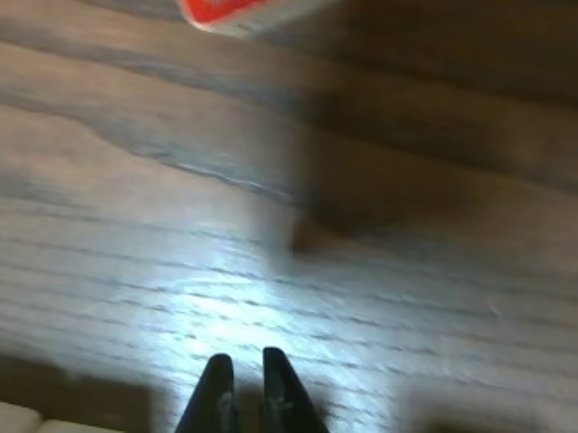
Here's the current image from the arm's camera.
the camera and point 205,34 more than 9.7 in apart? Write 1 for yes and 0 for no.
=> 0
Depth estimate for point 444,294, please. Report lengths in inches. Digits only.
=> 4.6
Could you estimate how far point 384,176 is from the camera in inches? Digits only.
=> 4.4
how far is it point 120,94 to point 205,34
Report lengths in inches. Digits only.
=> 0.9
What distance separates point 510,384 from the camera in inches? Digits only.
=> 4.7
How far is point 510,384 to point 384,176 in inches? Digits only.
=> 2.0
